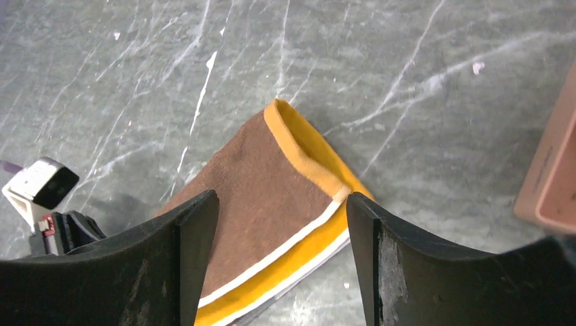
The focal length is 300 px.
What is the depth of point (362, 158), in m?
0.25
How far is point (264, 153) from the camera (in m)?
0.26
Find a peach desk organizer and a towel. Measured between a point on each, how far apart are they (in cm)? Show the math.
Peach desk organizer: at (543, 190), depth ≈ 17.0 cm
Towel: at (282, 181), depth ≈ 24.8 cm
Difference in the image plane ≈ 15.5 cm
Depth difference = 24.8 - 17.0 = 7.8 cm
Straight-line distance = √(difference in the image plane² + depth difference²) = √(15.5² + 7.8²) = 17.4 cm
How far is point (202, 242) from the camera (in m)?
0.12
